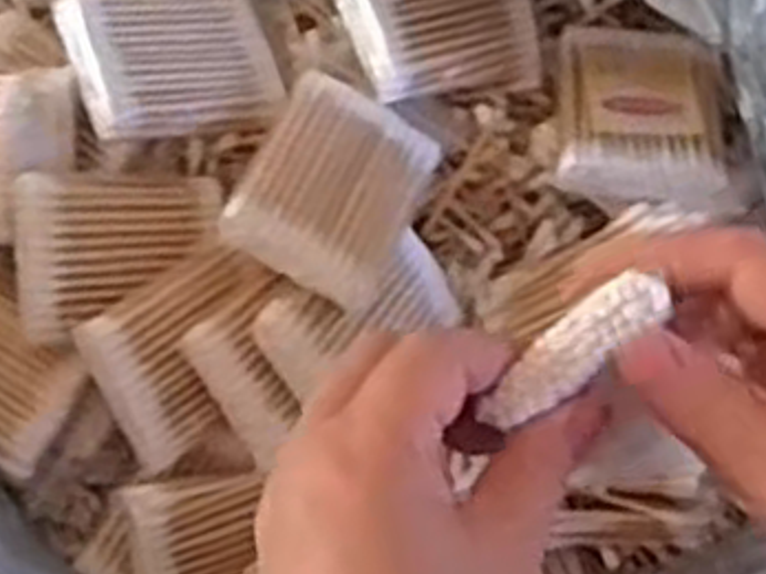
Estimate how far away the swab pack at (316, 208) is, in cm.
53.6
